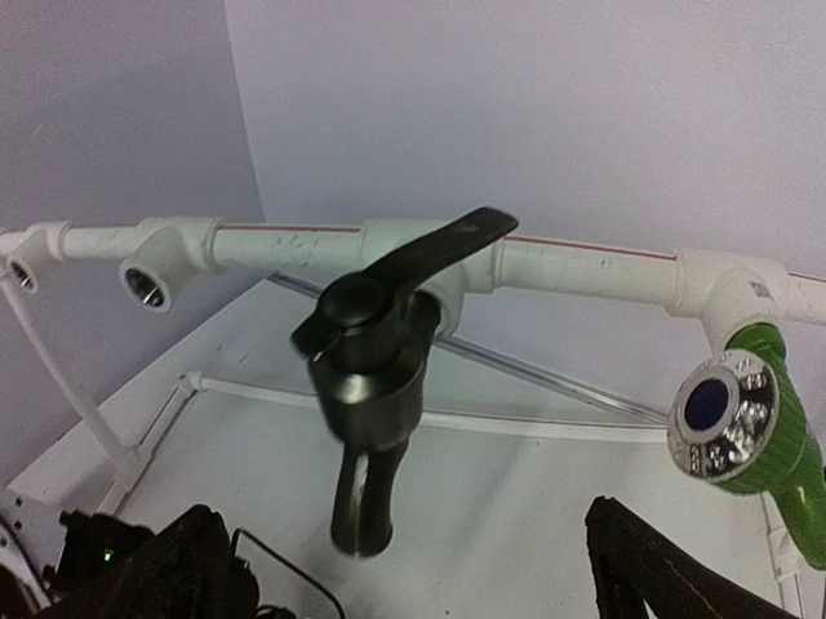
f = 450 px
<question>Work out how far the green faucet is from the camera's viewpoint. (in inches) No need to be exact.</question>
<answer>Roughly 4 inches.</answer>
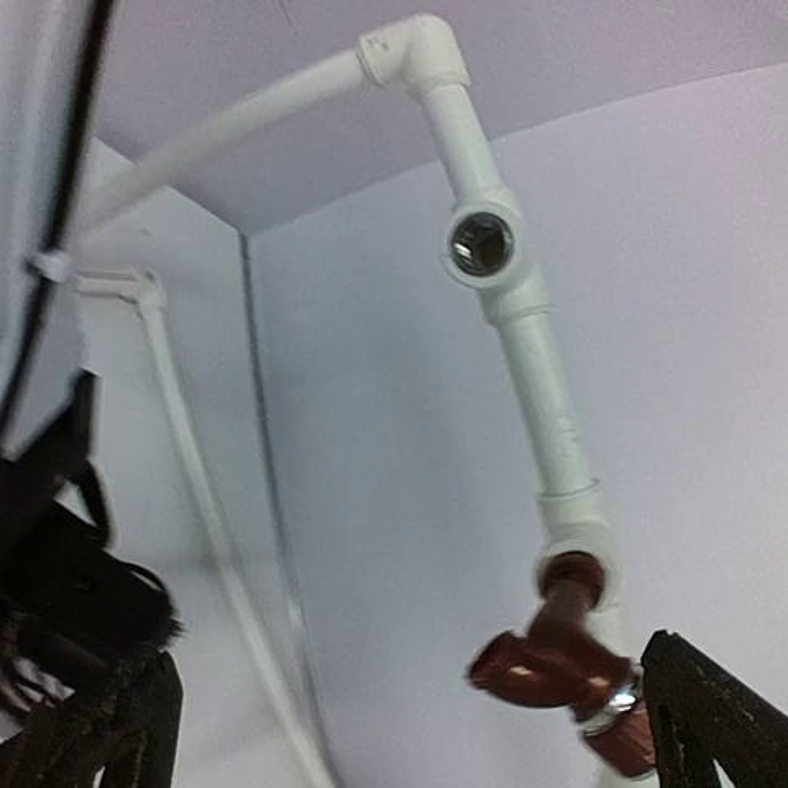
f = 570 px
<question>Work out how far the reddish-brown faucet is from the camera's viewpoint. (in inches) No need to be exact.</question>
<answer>Roughly 6 inches.</answer>
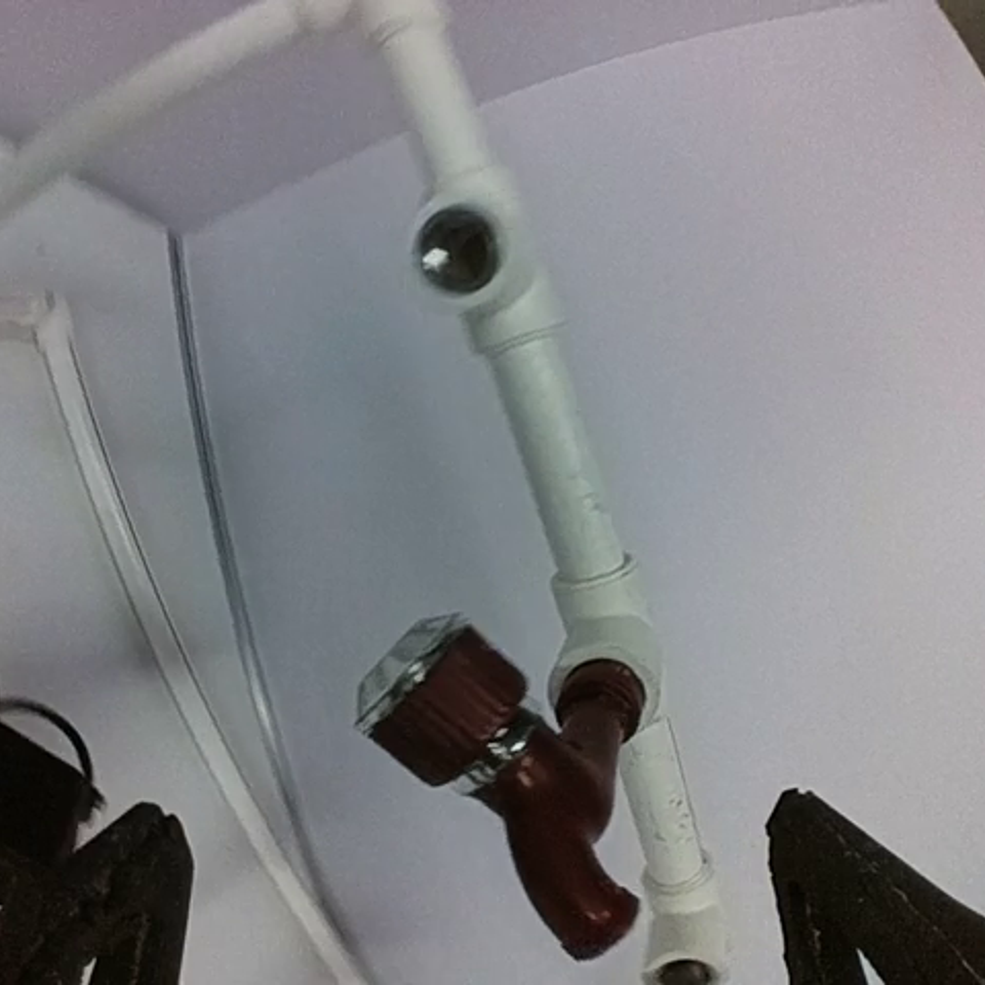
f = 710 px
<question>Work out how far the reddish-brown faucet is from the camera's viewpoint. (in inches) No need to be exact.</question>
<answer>Roughly 6 inches.</answer>
